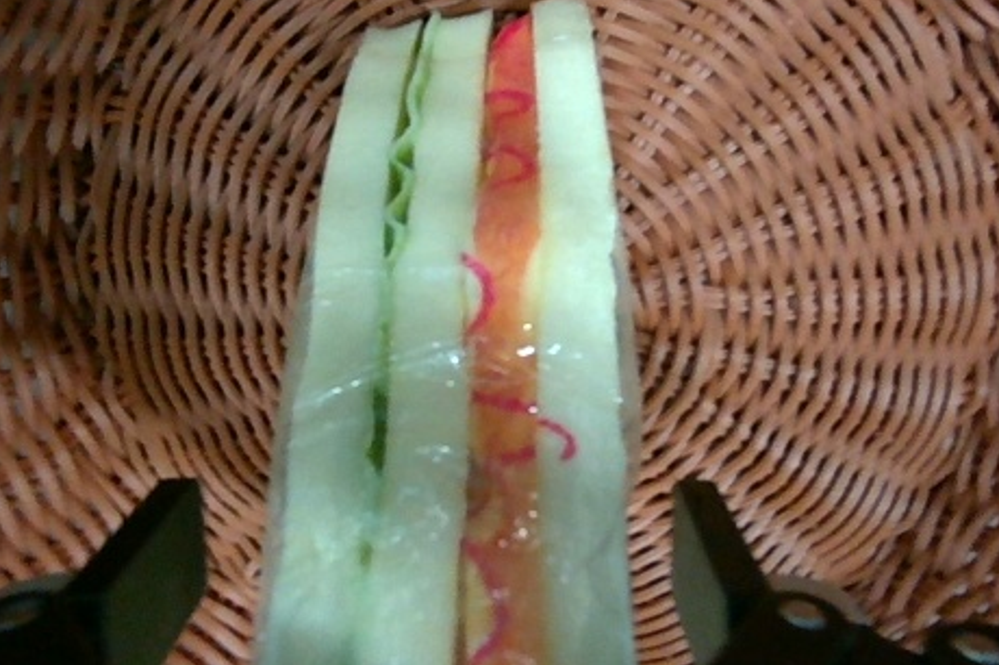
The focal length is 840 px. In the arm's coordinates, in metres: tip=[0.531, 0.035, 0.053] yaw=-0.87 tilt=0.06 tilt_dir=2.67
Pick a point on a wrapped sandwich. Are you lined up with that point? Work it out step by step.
Wrapped sandwich: pixel (461, 435)
Where the gripper would land: (444, 496)
Offset right in the image ≈ 0.007 m
Offset up in the image ≈ 0.030 m
Image right, in the arm's axes = (cos(yaw), sin(yaw)) = (cos(-0.87), sin(-0.87)) = (0.645, -0.764)
Image up, in the arm's axes = (-sin(yaw), cos(yaw)) = (0.764, 0.645)
Move = offset right · image right + offset up · image up = 0.007 · (0.645, -0.764) + 0.030 · (0.764, 0.645) = (0.027, 0.014) m
Target = tip + move = (0.531, 0.035) + (0.027, 0.014) = (0.558, 0.049) m
Length of the move = √(0.027² + 0.014²) = 0.030 m
Lined up (within 0.02 m)? 0.030 ≥ 0.02, so no
